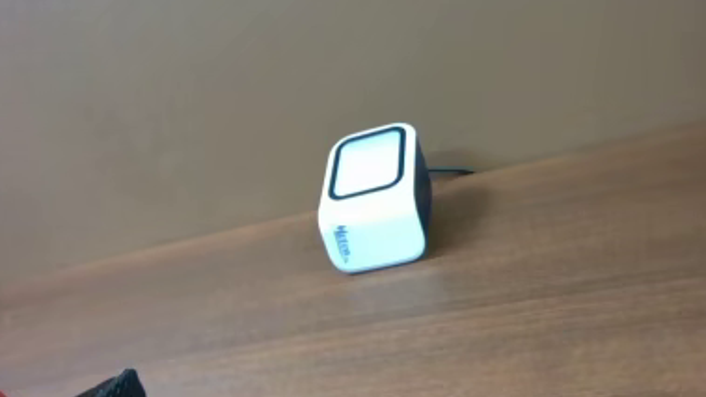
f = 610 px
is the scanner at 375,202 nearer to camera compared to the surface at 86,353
yes
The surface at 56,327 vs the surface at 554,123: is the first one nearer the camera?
no
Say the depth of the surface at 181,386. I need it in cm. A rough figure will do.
49cm
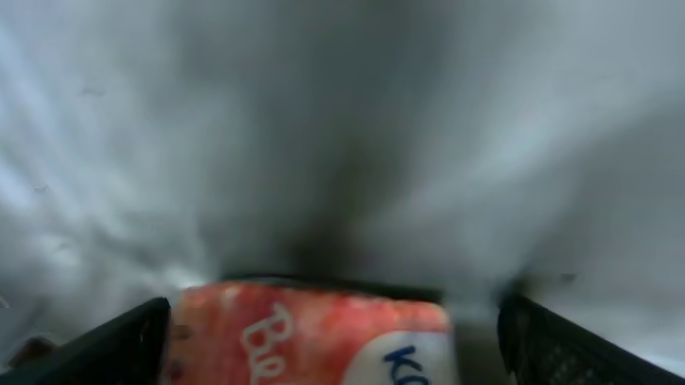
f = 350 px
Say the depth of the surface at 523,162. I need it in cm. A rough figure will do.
7cm
